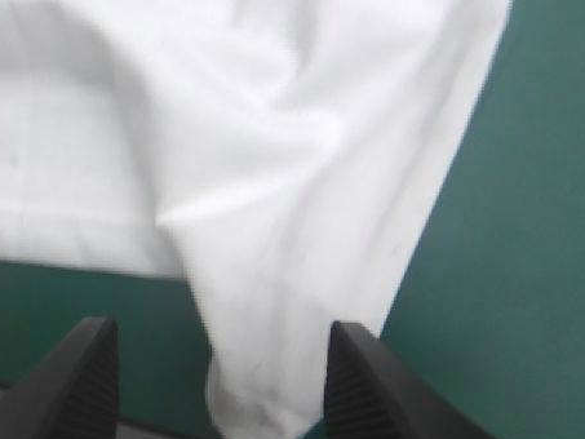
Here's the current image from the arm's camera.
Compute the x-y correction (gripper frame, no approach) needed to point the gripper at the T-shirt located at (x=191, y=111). Left 0.9 cm, then up 2.6 cm.
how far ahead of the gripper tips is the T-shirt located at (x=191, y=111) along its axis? Roughly 10.3 cm.
